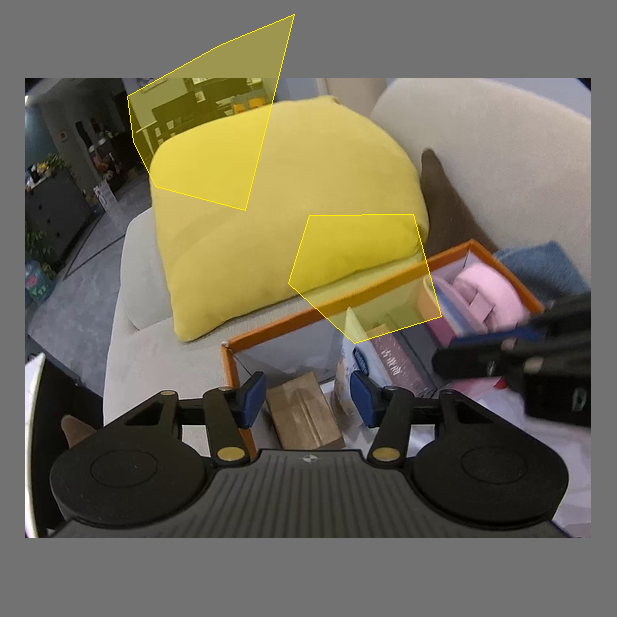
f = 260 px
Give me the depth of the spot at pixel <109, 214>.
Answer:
approximately 232.0cm
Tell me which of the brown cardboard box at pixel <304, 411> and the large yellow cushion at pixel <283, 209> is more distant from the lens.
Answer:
the large yellow cushion
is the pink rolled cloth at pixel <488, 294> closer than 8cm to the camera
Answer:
no
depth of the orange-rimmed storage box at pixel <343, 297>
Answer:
approximately 17.1cm
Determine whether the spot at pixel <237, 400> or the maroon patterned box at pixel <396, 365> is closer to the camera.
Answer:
the spot at pixel <237, 400>
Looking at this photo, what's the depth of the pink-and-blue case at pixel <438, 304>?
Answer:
approximately 16.6cm
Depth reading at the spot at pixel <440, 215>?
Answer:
approximately 31.5cm
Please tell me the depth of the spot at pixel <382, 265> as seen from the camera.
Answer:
approximately 35.6cm
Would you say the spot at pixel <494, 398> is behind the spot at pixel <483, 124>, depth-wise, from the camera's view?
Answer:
no
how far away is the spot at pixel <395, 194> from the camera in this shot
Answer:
approximately 31.7cm
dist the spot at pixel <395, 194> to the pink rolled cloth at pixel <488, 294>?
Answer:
approximately 23.1cm
